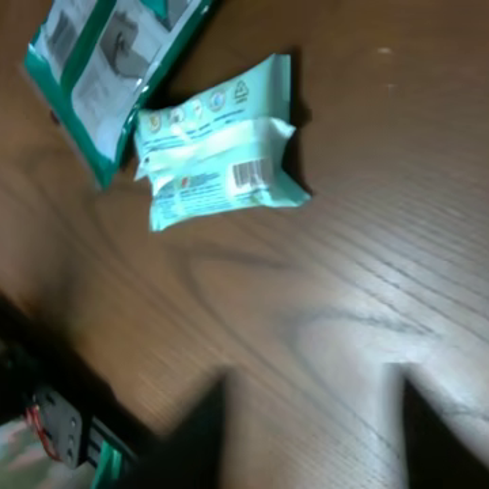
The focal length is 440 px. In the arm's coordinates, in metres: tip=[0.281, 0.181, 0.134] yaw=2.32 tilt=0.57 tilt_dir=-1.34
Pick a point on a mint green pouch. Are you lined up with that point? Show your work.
Mint green pouch: at (211, 141)
Where the gripper would land: (451, 272)
Error right in the image ≈ -0.134 m
Error up in the image ≈ 0.066 m
Image right, in the arm's axes = (cos(yaw), sin(yaw)) = (cos(2.32), sin(2.32)) = (-0.681, 0.732)
Image up, in the arm's axes = (-sin(yaw), cos(yaw)) = (-0.732, -0.681)
Move = error right * image right + error up * image up = -0.134 * (-0.681, 0.732) + 0.066 * (-0.732, -0.681) = (0.043, -0.143) m
New position = tip + move = (0.281, 0.181) + (0.043, -0.143) = (0.324, 0.038) m
Length of the move = sqrt(0.043^2 + (-0.143)^2) = 0.149 m
Lined up (within 0.02 m)? 0.149 >= 0.02, so no
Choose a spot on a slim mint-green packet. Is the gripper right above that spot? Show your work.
Slim mint-green packet: at (109, 45)
Where the gripper would land: (451, 272)
Error right in the image ≈ -0.223 m
Error up in the image ≈ 0.131 m
Image right, in the arm's axes = (cos(yaw), sin(yaw)) = (cos(2.32), sin(2.32)) = (-0.681, 0.732)
Image up, in the arm's axes = (-sin(yaw), cos(yaw)) = (-0.732, -0.681)
Move = error right * image right + error up * image up = -0.223 * (-0.681, 0.732) + 0.131 * (-0.732, -0.681) = (0.056, -0.252) m
New position = tip + move = (0.281, 0.181) + (0.056, -0.252) = (0.337, -0.071) m
Length of the move = sqrt(0.056^2 + (-0.252)^2) = 0.258 m
Lined up (within 0.02 m)? 0.258 >= 0.02, so no
